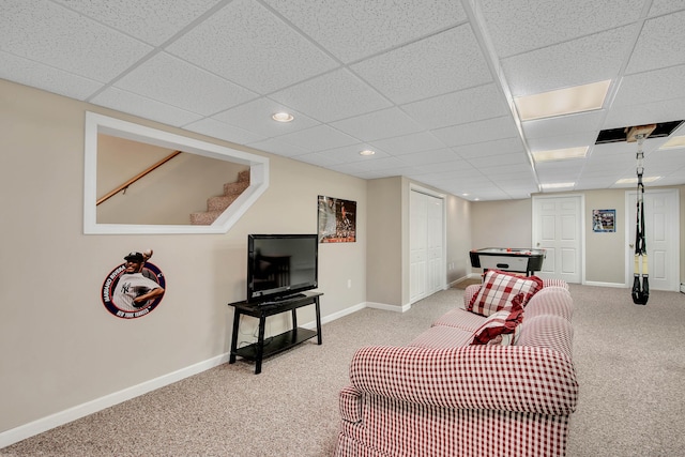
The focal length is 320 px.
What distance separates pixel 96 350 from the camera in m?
2.29

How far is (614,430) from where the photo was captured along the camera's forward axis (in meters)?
2.03

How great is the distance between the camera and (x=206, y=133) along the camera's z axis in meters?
2.89

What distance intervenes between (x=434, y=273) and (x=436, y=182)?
1950 mm

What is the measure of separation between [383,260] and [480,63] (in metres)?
3.72

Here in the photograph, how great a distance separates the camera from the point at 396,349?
1.35 meters

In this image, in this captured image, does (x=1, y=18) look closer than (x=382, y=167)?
Yes

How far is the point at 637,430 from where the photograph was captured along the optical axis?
2021mm

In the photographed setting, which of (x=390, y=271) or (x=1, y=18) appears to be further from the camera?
(x=390, y=271)

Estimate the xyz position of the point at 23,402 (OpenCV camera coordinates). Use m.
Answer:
(-2.00, 1.09, 1.98)

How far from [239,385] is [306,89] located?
236 centimetres

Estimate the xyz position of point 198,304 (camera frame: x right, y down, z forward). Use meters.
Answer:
(-1.32, 0.70, 2.91)

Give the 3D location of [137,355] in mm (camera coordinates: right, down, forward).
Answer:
(-1619, 1006, 2498)

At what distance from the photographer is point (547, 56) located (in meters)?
1.70

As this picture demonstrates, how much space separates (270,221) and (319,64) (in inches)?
85.9

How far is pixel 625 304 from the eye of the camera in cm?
529

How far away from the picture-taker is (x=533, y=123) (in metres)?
2.77

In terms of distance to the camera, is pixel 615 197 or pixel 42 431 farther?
pixel 615 197

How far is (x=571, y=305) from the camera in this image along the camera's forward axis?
2.14m

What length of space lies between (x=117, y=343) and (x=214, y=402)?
87cm

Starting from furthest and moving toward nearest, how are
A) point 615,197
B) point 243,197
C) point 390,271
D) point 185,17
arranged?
point 615,197 → point 390,271 → point 243,197 → point 185,17

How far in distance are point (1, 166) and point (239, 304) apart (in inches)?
74.8

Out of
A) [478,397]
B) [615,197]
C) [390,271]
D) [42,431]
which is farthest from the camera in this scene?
[615,197]
